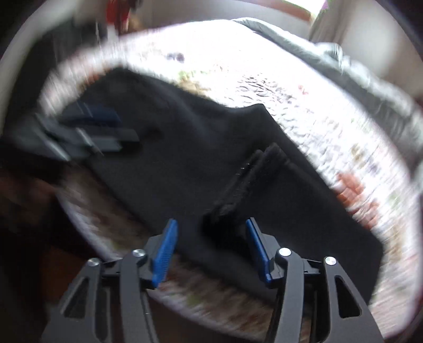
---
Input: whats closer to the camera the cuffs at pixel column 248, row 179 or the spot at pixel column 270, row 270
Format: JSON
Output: {"result": "spot at pixel column 270, row 270"}
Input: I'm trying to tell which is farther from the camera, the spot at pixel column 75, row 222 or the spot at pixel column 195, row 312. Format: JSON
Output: {"result": "spot at pixel column 75, row 222"}
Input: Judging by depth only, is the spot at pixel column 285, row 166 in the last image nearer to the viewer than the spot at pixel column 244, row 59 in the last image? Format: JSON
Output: {"result": true}
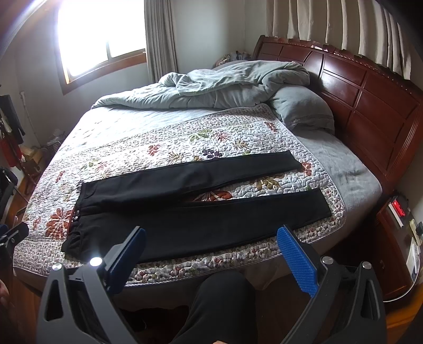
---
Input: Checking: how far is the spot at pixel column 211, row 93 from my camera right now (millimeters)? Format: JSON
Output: {"result_mm": 914}
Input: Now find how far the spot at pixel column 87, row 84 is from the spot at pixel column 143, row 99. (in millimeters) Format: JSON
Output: {"result_mm": 1363}
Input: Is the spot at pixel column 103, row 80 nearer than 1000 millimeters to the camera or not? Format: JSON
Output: {"result": false}
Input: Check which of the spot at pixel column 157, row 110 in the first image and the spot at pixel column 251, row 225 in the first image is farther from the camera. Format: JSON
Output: {"result": "spot at pixel column 157, row 110 in the first image"}
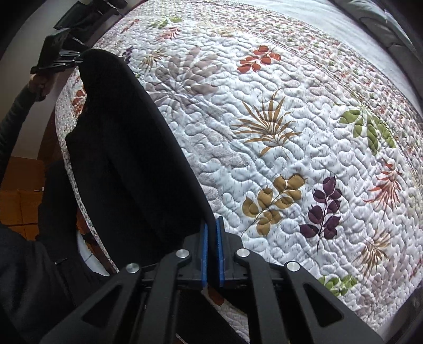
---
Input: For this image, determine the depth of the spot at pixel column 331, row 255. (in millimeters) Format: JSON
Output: {"result_mm": 163}
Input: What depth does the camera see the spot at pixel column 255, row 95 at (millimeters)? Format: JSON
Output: {"result_mm": 219}
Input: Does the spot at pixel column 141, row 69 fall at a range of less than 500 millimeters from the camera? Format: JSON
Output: {"result": true}
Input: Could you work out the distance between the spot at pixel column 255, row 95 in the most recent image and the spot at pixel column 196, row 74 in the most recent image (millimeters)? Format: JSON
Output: {"result_mm": 117}
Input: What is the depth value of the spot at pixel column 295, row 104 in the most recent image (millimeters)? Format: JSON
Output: {"result_mm": 200}
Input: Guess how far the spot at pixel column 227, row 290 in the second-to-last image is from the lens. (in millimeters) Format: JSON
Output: {"result_mm": 296}
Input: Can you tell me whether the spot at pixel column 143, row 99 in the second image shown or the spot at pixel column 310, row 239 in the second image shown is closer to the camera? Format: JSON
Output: {"result": "spot at pixel column 310, row 239 in the second image shown"}
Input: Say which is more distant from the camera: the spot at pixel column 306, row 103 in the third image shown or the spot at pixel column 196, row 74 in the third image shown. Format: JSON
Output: {"result": "spot at pixel column 196, row 74 in the third image shown"}
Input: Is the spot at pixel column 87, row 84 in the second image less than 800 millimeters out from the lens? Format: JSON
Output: {"result": false}
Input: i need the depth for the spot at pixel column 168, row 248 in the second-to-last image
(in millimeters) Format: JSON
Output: {"result_mm": 385}
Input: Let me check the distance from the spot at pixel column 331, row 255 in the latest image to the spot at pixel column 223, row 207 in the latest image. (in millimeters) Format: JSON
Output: {"result_mm": 175}
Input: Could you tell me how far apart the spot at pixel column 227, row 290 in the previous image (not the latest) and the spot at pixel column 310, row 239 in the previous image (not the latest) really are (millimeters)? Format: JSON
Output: {"result_mm": 280}
